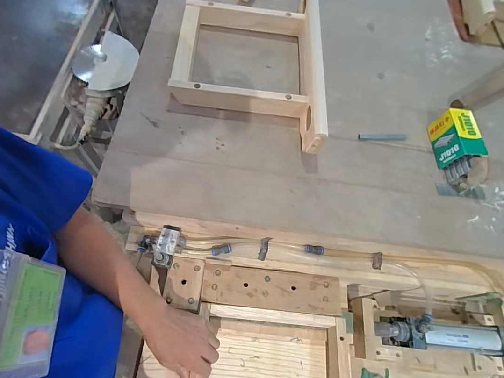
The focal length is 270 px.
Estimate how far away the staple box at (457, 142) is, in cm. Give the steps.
Endpoints: (447, 109), (462, 158)
Physical size: about 11.1 cm
Apparent size = sqrt((462 - 447)^2 + (158 - 109)^2) = 51 px
Depth = focal length * physical size / apparent size = 270 * 11.1 / 51 = 58.8 cm
